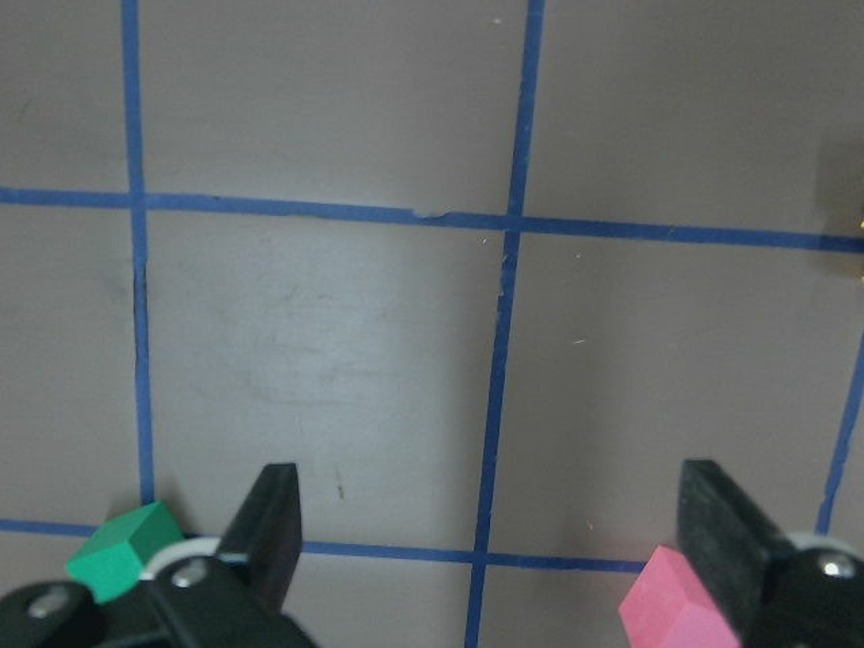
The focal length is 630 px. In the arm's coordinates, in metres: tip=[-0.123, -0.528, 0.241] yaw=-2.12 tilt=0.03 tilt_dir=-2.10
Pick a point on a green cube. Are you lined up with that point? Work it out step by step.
Green cube: pixel (110, 563)
Where the gripper would land: (459, 302)
Error right in the picture ≈ -0.221 m
Error up in the picture ≈ -0.152 m
Picture right, in the arm's axes = (cos(yaw), sin(yaw)) = (cos(-2.12), sin(-2.12)) = (-0.522, -0.853)
Picture up, in the arm's axes = (-sin(yaw), cos(yaw)) = (0.853, -0.522)
Move = error right × picture right + error up × picture up = -0.221 × (-0.522, -0.853) + (-0.152) × (0.853, -0.522) = (-0.014, 0.268) m
New position = tip + move = (-0.123, -0.528) + (-0.014, 0.268) = (-0.137, -0.260) m
Distance to move = √((-0.014)² + 0.268²) = 0.268 m
Lined up (within 0.02 m)? 0.268 ≥ 0.02, so no
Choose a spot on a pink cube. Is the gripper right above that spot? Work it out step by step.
Pink cube: pixel (667, 610)
Where the gripper would land: (459, 302)
Error right in the picture ≈ 0.126 m
Error up in the picture ≈ -0.191 m
Picture right, in the arm's axes = (cos(yaw), sin(yaw)) = (cos(-2.12), sin(-2.12)) = (-0.522, -0.853)
Picture up, in the arm's axes = (-sin(yaw), cos(yaw)) = (0.853, -0.522)
Move = error right × picture right + error up × picture up = 0.126 × (-0.522, -0.853) + (-0.191) × (0.853, -0.522) = (-0.229, -0.008) m
New position = tip + move = (-0.123, -0.528) + (-0.229, -0.008) = (-0.352, -0.536) m
Distance to move = √((-0.229)² + (-0.008)²) = 0.229 m
Lined up (within 0.02 m)? 0.229 ≥ 0.02, so no
